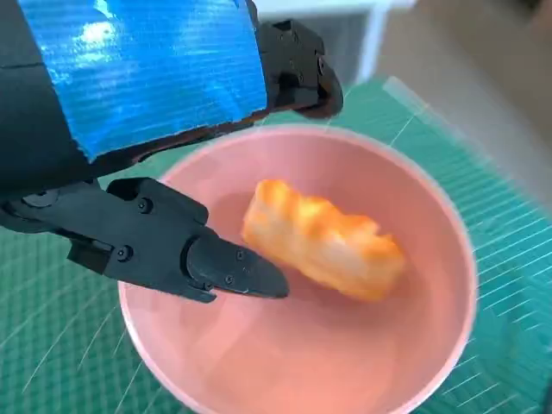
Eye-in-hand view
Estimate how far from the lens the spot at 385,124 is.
44.6 cm.
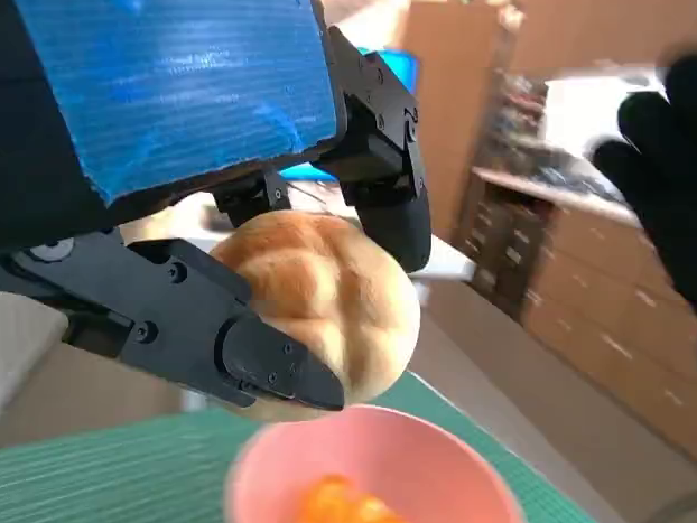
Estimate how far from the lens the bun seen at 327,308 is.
14.0 cm.
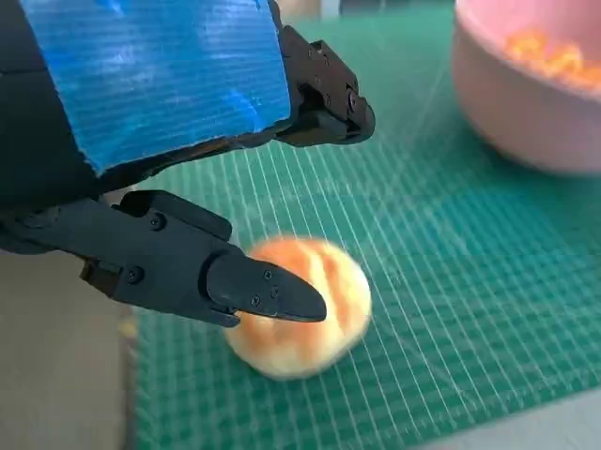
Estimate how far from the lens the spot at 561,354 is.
20.3 cm.
